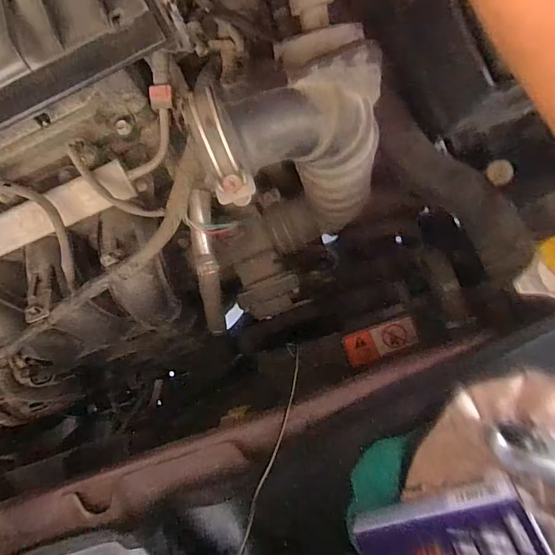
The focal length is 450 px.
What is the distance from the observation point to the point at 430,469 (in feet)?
0.991

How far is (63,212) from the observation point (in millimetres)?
365

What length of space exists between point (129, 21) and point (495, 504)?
1.286ft

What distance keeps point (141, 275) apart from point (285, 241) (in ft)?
0.496

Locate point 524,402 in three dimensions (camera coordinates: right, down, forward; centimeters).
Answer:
(15.0, 7.6, 29.9)

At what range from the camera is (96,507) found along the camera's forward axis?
324 millimetres

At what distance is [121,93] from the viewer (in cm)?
35.8

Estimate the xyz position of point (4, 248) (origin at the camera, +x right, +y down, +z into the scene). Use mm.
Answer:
(-239, -25, 368)

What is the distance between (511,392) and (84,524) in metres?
0.306

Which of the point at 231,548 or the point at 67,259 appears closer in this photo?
the point at 231,548

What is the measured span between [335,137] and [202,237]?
0.146m

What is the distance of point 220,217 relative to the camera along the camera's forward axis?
17.49 inches

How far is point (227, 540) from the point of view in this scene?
1.029 feet

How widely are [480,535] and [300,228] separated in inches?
11.03

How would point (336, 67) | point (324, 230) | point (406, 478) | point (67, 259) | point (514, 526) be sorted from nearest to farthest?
1. point (336, 67)
2. point (514, 526)
3. point (406, 478)
4. point (67, 259)
5. point (324, 230)

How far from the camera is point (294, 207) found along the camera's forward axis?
1.475 feet

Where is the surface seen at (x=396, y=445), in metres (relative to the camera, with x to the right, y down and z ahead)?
(0.074, 0.107, 0.303)

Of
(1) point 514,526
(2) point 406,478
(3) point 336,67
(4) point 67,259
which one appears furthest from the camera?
(4) point 67,259

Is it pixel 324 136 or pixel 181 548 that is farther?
pixel 181 548

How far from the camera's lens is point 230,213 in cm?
44.5

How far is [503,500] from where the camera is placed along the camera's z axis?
26.8 centimetres

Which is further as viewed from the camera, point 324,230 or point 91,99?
point 324,230

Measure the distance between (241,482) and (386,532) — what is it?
9.4 cm
